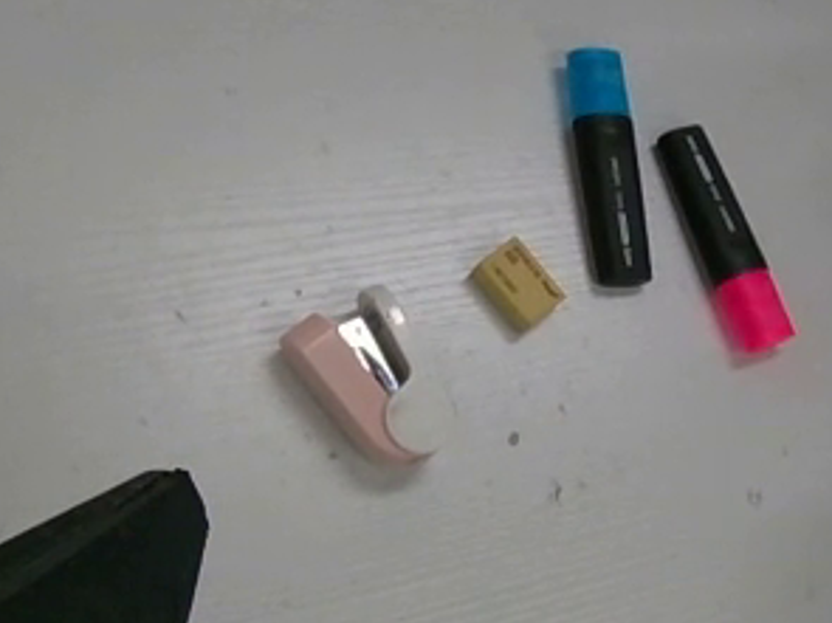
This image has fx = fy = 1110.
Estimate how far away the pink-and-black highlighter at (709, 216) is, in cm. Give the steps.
Real size: about 10.7 cm
Edges: (672, 130), (769, 352)
Apparent size = sqrt((769 - 672)^2 + (352 - 130)^2) = 242 px
Distance = focal length * real size / apparent size = 1110 * 10.7 / 242 = 49.1 cm
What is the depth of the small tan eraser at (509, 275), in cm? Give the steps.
Real size: about 3.3 cm
Edges: (490, 253), (545, 318)
Apparent size = sqrt((545 - 490)^2 + (318 - 253)^2) = 85 px
Distance = focal length * real size / apparent size = 1110 * 3.3 / 85 = 43.1 cm
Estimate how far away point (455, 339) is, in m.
0.431
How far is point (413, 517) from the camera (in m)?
0.406
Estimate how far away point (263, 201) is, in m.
0.416
